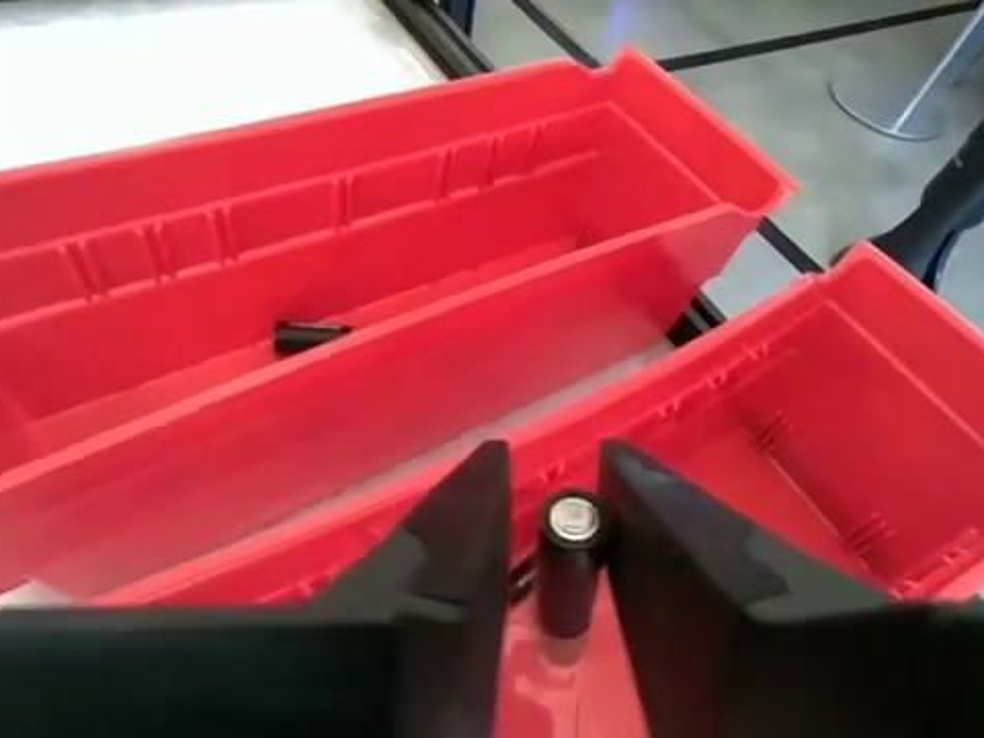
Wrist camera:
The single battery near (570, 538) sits 1.5 centimeters from the gripper's fingertips.
